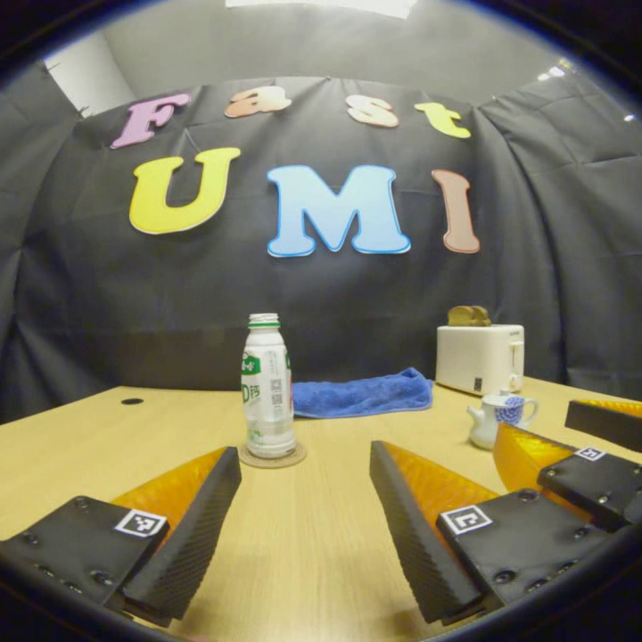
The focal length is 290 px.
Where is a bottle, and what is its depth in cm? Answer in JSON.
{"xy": [266, 368], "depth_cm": 34.8}
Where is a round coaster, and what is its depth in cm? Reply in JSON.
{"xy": [293, 457], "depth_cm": 36.3}
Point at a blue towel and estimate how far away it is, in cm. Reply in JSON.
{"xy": [392, 393], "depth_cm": 58.0}
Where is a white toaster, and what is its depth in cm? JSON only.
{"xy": [480, 362], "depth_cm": 55.2}
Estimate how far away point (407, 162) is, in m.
0.721
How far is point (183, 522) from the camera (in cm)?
7.3
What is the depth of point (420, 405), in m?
0.537
